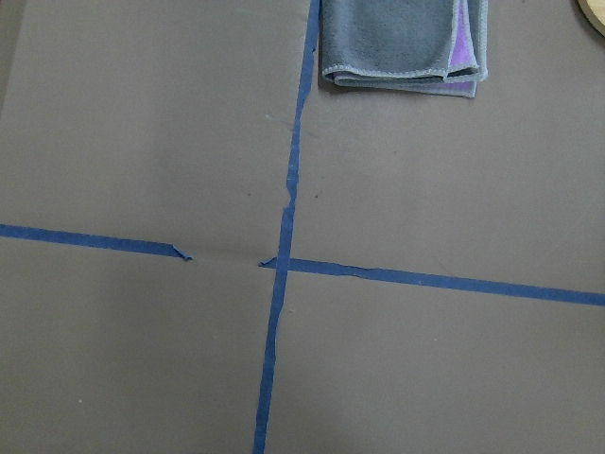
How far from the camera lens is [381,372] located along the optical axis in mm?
350

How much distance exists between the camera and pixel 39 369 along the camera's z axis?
1.135 ft

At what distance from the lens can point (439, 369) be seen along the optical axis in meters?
0.351

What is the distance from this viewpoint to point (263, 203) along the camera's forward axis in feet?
1.170

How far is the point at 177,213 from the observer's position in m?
0.355

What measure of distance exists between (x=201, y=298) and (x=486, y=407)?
244 millimetres

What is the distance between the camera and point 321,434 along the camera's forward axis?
34.7 cm

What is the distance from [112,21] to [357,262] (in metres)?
0.286

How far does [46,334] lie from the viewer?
0.348 meters

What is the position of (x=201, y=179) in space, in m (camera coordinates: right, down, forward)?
(-0.083, -0.038, 0.357)

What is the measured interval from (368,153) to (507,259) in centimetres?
14.3

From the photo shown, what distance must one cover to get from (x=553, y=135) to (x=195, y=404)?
1.200 feet

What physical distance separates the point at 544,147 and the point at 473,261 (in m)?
0.114

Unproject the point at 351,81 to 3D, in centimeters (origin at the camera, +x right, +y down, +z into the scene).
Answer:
(3.9, -11.7, 35.5)

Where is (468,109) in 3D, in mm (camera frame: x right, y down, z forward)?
(137, -97, 364)

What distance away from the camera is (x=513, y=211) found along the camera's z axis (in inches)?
14.16

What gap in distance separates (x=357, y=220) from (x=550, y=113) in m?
0.186

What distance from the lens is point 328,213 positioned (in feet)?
1.172
